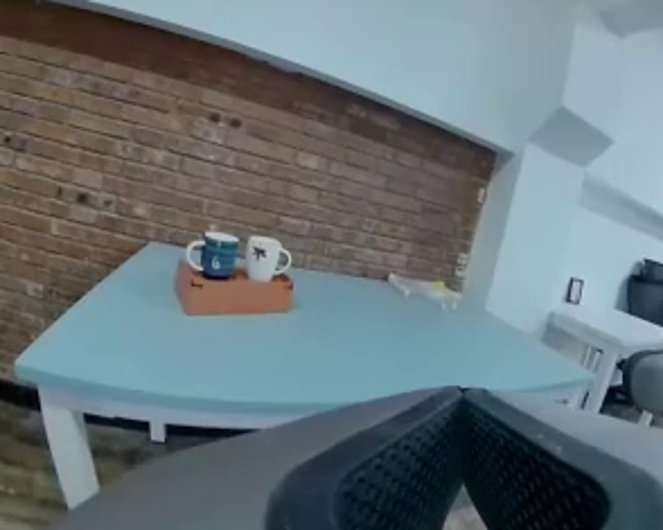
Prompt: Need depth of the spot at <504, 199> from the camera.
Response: 49.9 in

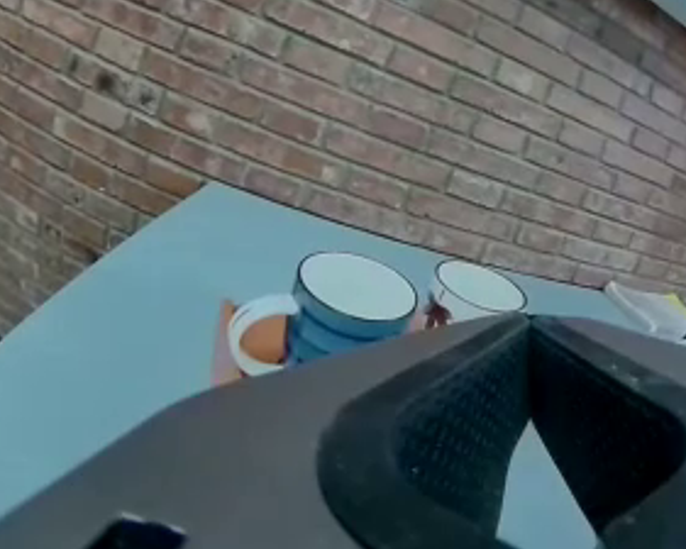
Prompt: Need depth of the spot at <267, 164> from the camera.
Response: 26.7 in

